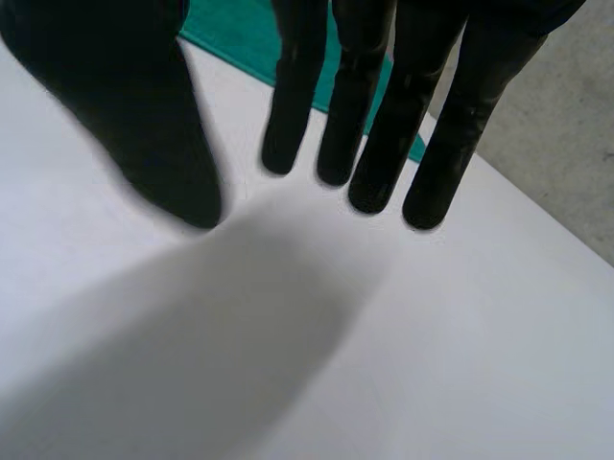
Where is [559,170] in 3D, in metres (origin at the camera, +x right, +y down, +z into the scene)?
(0.374, -0.083, 0.546)

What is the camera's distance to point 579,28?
0.486 m

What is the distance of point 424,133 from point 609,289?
31.4 centimetres

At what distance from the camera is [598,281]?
483 millimetres

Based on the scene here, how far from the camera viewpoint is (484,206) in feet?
1.553

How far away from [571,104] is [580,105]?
0.011 metres

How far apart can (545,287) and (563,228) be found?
0.200 meters

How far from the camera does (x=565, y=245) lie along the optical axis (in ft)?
1.678

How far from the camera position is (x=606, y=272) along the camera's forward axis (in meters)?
0.518

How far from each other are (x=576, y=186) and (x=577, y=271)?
14.3cm

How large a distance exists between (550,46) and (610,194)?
22.1 centimetres

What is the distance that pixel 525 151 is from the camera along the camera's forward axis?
564mm

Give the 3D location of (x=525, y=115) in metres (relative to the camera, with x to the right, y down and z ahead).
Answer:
(0.325, -0.163, 0.549)

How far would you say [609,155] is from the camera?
510 mm

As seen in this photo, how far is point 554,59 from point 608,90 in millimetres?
79

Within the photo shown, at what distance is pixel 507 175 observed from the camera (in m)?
0.584

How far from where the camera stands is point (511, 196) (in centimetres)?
53.5

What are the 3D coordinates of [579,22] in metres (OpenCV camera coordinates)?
(0.357, -0.264, 0.484)
